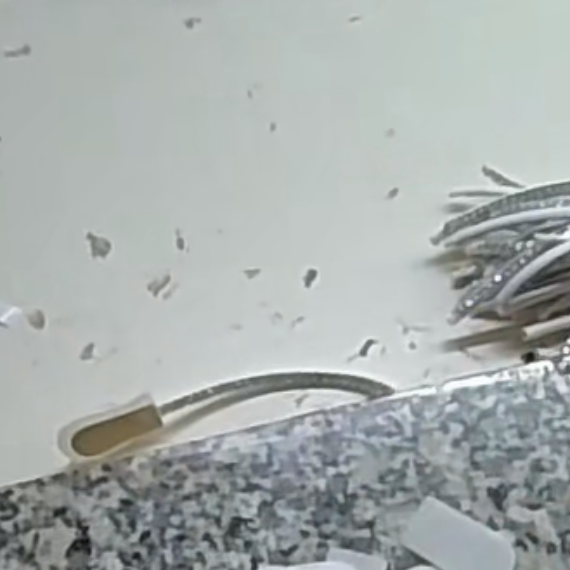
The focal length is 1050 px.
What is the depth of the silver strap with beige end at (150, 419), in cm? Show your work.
Edges: (58, 447), (375, 379)
True span: about 14.0 cm
Apparent span = sqrt((375 - 58)^2 + (447 - 379)^2) = 324 px
Distance = focal length * true span / apparent span = 1050 * 14.0 / 324 = 45.4 cm
